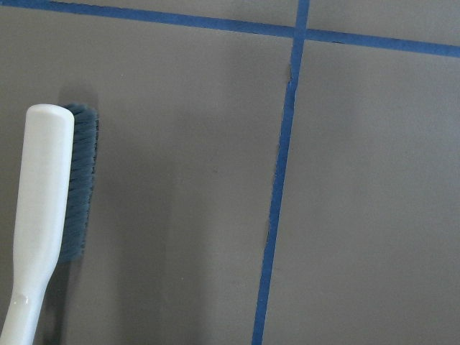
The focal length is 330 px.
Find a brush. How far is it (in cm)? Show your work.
Position in the image: (54, 192)
Endpoints: (40, 308), (64, 107)
Size in the image = √((64 - 40)² + (308 - 107)²) = 202 px
Physical size ≈ 17.1 cm
Distance from the camera = focal length × physical size / size in the image = 330 × 17.1 / 202 = 27.9 cm
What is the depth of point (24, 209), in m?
0.275
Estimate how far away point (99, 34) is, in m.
0.317
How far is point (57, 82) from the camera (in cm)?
32.2
